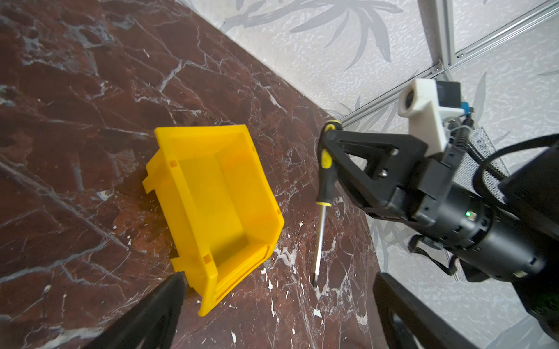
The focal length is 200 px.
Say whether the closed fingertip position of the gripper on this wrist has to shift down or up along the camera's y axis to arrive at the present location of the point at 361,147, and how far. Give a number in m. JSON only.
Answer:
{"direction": "up", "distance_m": 0.076}

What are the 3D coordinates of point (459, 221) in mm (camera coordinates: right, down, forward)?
(155, 39, 168)

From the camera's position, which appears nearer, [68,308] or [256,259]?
[68,308]

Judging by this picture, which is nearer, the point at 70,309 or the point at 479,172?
the point at 70,309

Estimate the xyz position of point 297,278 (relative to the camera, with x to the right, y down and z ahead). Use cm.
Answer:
(3.5, 18.3, 36.7)

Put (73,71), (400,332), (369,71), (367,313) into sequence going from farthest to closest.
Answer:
(369,71), (367,313), (73,71), (400,332)

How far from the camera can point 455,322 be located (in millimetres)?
572

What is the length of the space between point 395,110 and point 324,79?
1.063 feet

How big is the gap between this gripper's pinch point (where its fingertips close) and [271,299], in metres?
0.255

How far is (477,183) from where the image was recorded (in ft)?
0.597

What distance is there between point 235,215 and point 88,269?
17.0 centimetres

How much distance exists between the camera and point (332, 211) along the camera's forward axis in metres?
0.548

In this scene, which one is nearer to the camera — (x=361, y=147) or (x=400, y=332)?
(x=400, y=332)

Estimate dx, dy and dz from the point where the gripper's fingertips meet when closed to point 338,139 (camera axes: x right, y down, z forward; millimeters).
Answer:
(59, -82, 97)

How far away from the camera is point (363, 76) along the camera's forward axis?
0.676 m

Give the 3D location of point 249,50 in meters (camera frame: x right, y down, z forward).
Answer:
(-0.077, -0.305, 0.521)

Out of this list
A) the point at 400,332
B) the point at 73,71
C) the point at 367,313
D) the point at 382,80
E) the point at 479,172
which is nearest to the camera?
the point at 400,332

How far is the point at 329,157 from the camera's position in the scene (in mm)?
196

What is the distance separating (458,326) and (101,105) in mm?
938

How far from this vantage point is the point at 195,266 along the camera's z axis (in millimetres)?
197

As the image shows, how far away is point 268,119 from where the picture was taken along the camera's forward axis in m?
0.457

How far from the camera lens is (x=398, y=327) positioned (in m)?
0.080

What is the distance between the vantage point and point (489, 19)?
0.545 m

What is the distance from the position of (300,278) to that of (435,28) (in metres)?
0.718

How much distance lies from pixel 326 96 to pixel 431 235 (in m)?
0.641

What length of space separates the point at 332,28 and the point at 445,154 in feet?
1.611

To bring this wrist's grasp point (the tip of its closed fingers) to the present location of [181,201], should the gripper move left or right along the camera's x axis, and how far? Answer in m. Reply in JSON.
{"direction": "left", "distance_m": 0.089}
